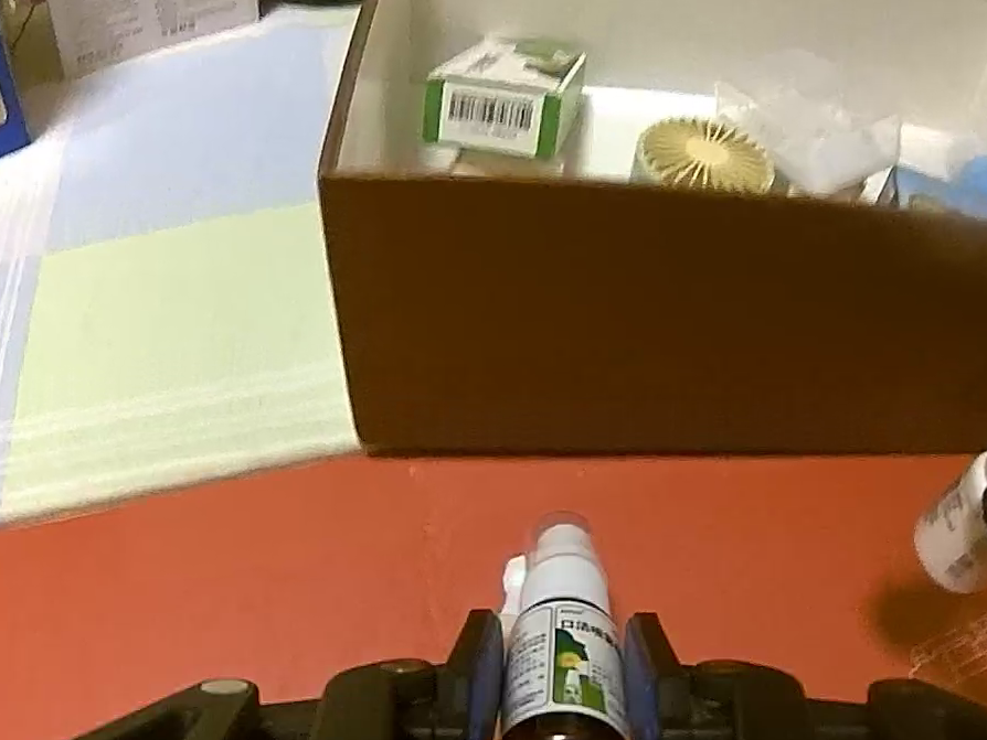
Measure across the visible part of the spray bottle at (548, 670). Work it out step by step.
True size ≈ 1.8 cm
Endpoints: (507, 669), (621, 672)
Apparent size = sqrt((621 - 507)^2 + (672 - 669)^2) = 114 px
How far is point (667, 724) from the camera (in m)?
0.099
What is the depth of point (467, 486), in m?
0.282
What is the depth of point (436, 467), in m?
0.285
